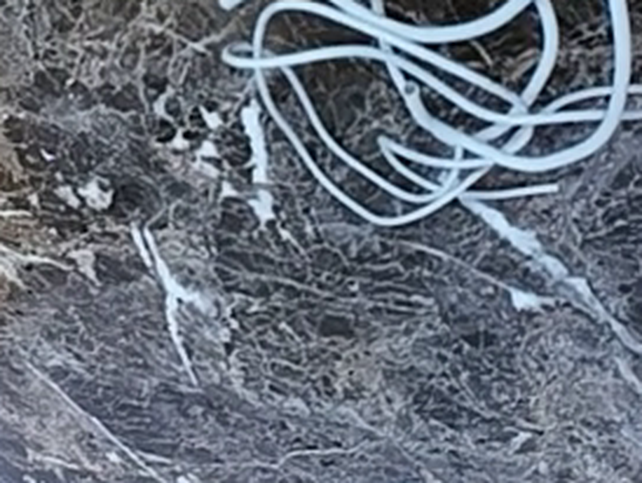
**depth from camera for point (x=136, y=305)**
289 mm

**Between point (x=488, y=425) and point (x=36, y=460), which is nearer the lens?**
Point (x=488, y=425)

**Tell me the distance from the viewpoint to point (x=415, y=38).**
180 mm

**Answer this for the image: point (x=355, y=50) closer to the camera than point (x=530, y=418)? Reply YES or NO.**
YES

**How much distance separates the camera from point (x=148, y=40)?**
216 mm

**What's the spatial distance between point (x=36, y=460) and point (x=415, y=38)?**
343 mm

